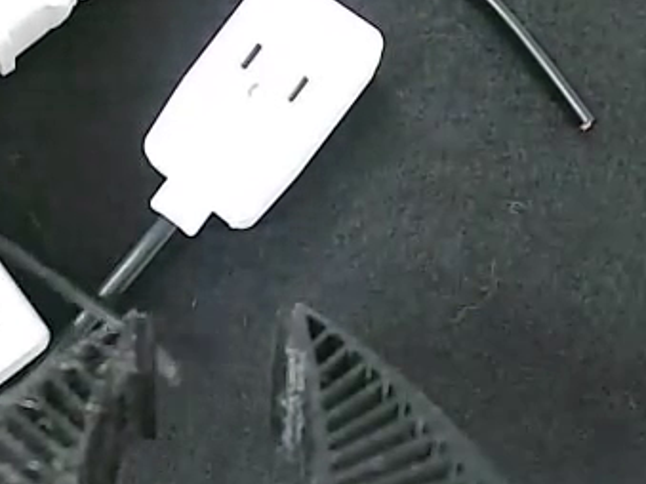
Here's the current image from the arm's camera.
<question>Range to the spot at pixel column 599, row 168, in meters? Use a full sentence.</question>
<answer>The estimated depth of the spot at pixel column 599, row 168 from the camera is 0.20 meters.</answer>
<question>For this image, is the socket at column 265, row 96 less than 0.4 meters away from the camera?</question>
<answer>Yes</answer>
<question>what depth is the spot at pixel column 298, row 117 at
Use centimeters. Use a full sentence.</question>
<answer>The distance from the camera to the spot at pixel column 298, row 117 is 17 centimeters.</answer>
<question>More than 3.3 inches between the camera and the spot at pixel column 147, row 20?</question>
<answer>Yes</answer>
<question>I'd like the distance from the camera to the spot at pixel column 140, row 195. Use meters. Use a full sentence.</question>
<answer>The camera sees the spot at pixel column 140, row 195 at a depth of 0.19 meters.</answer>
